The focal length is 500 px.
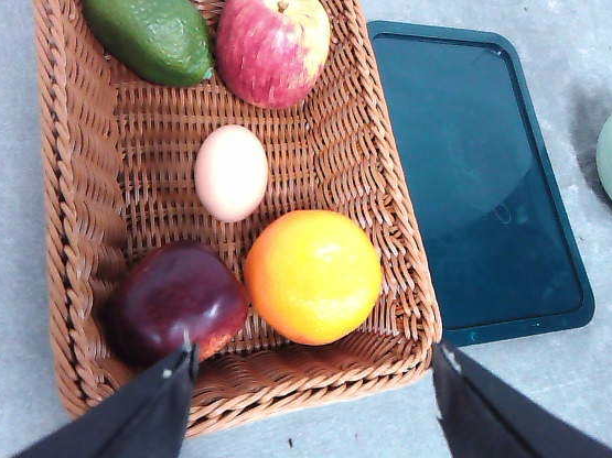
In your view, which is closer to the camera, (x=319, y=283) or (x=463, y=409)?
(x=463, y=409)

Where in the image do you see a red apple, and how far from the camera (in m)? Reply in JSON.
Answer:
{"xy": [274, 40], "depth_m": 0.295}

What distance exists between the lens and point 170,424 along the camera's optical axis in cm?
10.6

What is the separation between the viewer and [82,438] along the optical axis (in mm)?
83

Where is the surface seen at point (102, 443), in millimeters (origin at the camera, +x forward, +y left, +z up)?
(82, 33, -35)

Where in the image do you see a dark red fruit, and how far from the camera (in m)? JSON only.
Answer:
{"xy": [174, 302], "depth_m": 0.236}

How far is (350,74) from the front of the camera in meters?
0.336

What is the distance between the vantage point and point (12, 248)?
0.945 feet

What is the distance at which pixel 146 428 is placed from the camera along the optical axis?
9.4 cm

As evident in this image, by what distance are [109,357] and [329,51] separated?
24.3 centimetres

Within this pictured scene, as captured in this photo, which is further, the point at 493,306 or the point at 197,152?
the point at 493,306

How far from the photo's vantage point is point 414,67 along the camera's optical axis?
1.391ft

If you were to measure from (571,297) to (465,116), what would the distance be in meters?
0.173

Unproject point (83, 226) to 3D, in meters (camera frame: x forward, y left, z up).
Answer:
(0.248, 0.108, 0.001)

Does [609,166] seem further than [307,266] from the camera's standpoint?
Yes

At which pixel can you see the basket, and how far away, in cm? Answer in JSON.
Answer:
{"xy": [75, 194], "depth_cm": 24.6}

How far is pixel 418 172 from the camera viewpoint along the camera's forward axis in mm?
391

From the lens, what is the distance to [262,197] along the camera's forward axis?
33.7 cm

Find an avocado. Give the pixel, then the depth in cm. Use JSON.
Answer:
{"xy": [149, 26], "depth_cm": 29.3}

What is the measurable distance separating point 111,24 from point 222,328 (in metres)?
0.187

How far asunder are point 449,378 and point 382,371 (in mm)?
159

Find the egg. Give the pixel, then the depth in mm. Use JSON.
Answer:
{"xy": [231, 172], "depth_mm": 291}
